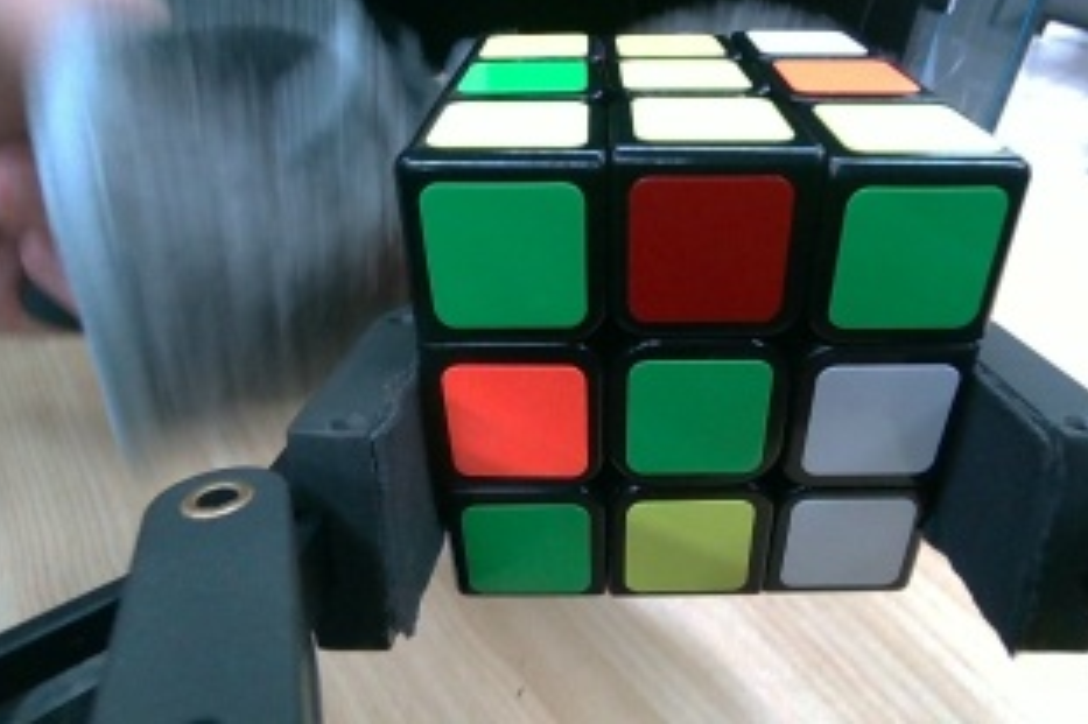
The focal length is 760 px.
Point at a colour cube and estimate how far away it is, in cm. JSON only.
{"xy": [711, 211], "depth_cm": 7.0}
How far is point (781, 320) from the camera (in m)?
0.076
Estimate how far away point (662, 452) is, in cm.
8.3
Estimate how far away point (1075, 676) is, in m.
0.204
